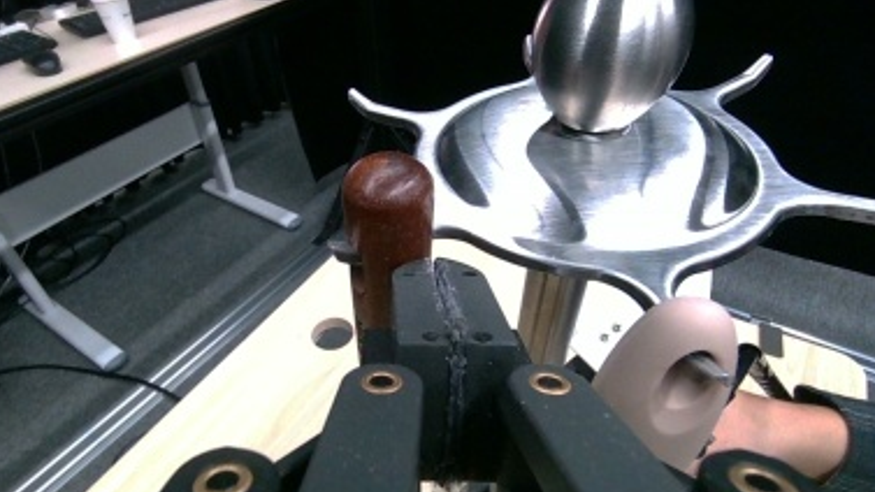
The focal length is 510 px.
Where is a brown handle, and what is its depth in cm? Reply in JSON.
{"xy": [388, 189], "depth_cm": 9.8}
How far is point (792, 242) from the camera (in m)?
1.33
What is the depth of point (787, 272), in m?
1.45
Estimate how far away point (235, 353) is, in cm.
58.6
